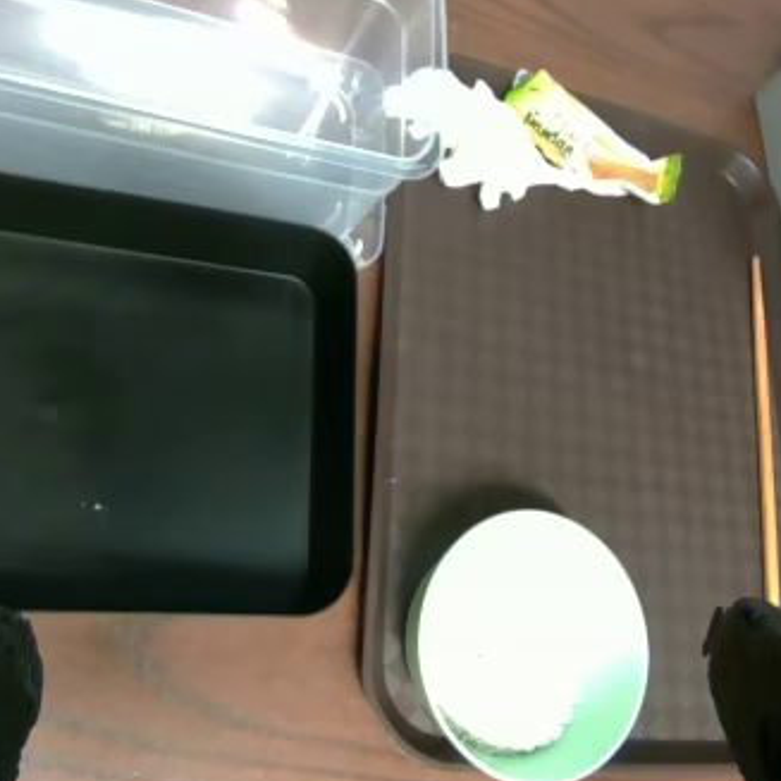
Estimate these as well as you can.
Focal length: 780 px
open gripper how much for the bowl at (x=524, y=631)?
Approximately 114 millimetres.
